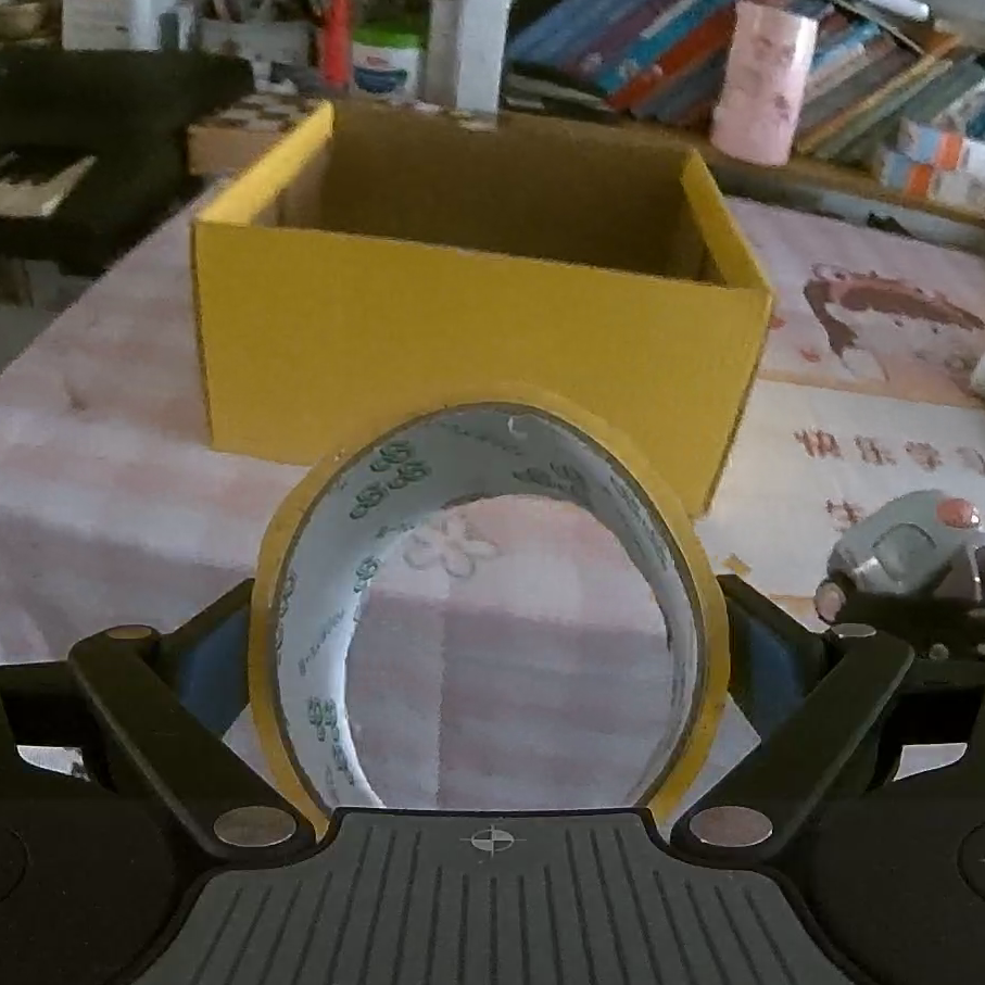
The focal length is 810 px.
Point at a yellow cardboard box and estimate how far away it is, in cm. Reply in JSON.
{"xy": [386, 264], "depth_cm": 31.0}
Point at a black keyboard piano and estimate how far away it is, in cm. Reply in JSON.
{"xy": [48, 155], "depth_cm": 64.1}
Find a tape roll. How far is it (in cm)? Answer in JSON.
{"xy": [350, 514], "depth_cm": 14.4}
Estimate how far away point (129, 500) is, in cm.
33.3
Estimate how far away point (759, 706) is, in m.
0.108
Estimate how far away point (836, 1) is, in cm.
76.3
